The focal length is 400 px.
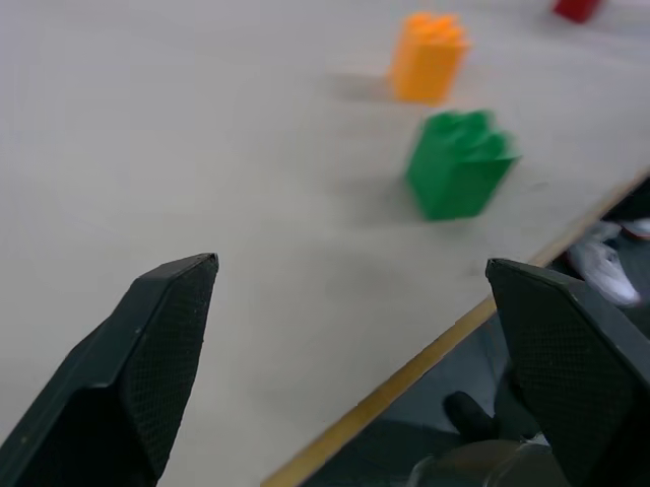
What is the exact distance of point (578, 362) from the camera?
0.223 ft

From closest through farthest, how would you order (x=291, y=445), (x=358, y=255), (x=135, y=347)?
1. (x=135, y=347)
2. (x=291, y=445)
3. (x=358, y=255)

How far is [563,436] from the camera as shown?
7.0cm

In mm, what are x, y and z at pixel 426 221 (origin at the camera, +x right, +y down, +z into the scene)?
(48, -11, 190)

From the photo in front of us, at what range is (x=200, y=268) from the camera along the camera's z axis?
91 mm

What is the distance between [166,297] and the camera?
70 millimetres

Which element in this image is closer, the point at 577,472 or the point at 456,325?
the point at 577,472

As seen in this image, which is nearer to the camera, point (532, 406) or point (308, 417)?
point (532, 406)

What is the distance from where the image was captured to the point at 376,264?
0.550 feet

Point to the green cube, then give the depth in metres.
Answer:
(459, 162), 0.172 metres

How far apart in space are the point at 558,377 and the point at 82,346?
0.083 metres

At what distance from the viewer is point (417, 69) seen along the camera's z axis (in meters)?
0.235

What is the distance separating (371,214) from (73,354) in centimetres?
14.1

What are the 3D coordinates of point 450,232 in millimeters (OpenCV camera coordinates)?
(59, -6, 188)

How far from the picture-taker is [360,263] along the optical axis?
166mm

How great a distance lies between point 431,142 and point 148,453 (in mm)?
168

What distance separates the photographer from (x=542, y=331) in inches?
3.08

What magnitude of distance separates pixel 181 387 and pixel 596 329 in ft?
0.244
